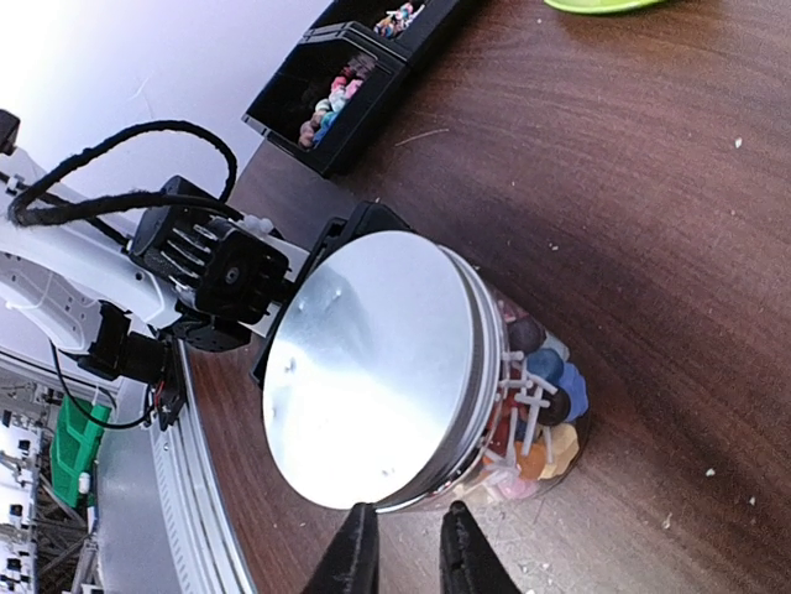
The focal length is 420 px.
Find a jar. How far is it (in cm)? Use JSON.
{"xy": [418, 392], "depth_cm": 10.1}
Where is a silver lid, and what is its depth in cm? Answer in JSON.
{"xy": [372, 365], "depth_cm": 11.2}
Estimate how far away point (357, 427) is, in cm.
10.8
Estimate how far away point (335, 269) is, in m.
0.136
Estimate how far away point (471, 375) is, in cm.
9.5
